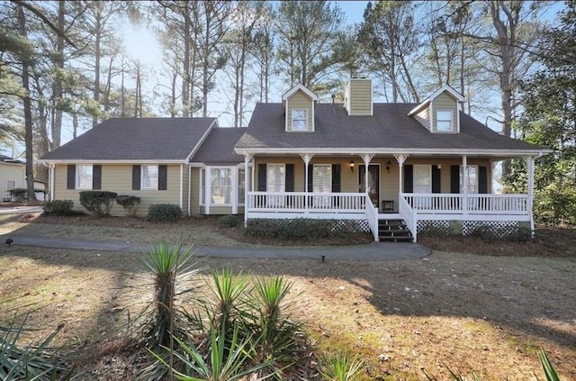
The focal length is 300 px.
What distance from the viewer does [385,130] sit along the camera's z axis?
13734mm

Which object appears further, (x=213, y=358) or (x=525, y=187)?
(x=525, y=187)

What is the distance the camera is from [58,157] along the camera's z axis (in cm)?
1464

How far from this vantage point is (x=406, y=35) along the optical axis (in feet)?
65.1

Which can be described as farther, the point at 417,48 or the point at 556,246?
the point at 417,48

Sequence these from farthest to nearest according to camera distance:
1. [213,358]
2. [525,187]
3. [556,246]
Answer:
1. [525,187]
2. [556,246]
3. [213,358]

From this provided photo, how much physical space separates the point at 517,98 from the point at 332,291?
63.9 feet

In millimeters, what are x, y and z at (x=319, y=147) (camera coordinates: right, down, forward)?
(1275, -1723, 11867)

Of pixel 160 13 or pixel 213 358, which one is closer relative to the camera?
pixel 213 358

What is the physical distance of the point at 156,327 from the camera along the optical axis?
3.28 meters

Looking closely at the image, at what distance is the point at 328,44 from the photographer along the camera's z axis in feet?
72.4

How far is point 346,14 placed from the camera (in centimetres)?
2166

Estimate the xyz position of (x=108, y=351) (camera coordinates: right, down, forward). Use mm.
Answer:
(-2087, 1872, 3457)

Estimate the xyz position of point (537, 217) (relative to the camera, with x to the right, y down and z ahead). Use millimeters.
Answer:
(12554, 1357, 14953)

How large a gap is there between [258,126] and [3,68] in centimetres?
1667

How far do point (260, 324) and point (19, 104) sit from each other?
109 feet

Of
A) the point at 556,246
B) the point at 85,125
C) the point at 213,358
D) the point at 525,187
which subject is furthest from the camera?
the point at 85,125

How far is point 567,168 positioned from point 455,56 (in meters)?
12.1

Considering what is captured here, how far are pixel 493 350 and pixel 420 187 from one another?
1092 centimetres

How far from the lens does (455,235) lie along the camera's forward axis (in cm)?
1148

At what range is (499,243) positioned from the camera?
10688mm

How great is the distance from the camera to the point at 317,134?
1337cm

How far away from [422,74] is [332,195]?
17303mm
